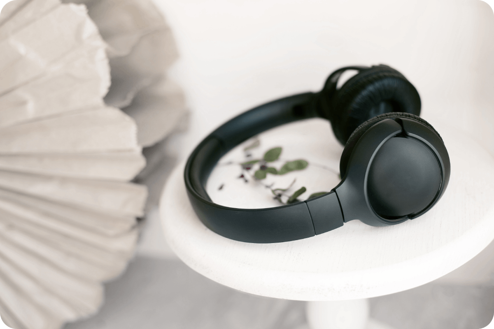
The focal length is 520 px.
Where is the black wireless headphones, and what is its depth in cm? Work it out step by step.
Pixel: (368, 159)
Opposite edges: (190, 197), (437, 133)
Apparent size = sqrt((437 - 190)^2 + (197 - 133)^2) = 255 px
Actual size: about 16.5 cm
Depth = focal length * actual size / apparent size = 520 * 16.5 / 255 = 33.6 cm
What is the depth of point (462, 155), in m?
0.417
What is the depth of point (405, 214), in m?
0.336
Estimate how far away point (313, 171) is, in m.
0.429
